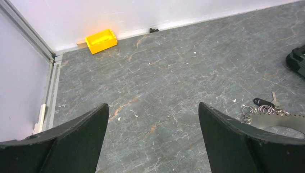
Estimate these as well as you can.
[request] Which way is the black-headed key at pixel (259, 101) from the fingertips, left or right, and how far?
[reply] Around 28.0 centimeters right.
[request] remaining gripper advance to the black-headed key at pixel (259, 101)?
[reply] The black-headed key at pixel (259, 101) is 14.8 centimeters ahead.
